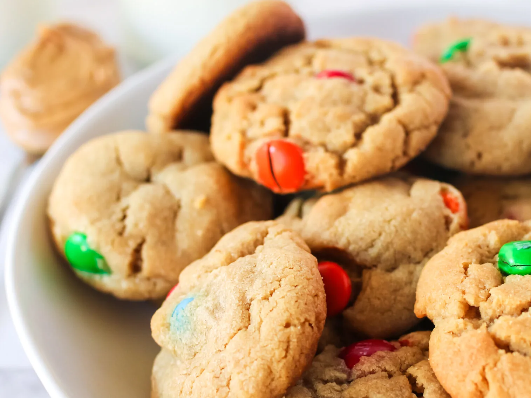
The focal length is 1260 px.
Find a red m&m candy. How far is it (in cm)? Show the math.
Position in the image: (363, 350)
Endpoints: (339, 357), (390, 342)
Size in the image = √((390 - 339)² + (357 - 342)²) = 53 px
Real size ≈ 1.2 cm
Distance = focal length × real size / size in the image = 1260 × 1.2 / 53 = 28.5 cm
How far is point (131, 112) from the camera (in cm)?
37.3
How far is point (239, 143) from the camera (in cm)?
32.2
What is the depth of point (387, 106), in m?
0.326
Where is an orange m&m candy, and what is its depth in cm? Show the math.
Position in the image: (280, 166)
Endpoints: (267, 139), (293, 192)
Size in the image = √((293 - 267)² + (192 - 139)²) = 59 px
Real size ≈ 1.4 cm
Distance = focal length × real size / size in the image = 1260 × 1.4 / 59 = 29.9 cm
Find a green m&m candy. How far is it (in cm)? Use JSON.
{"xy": [528, 257], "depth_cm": 28.3}
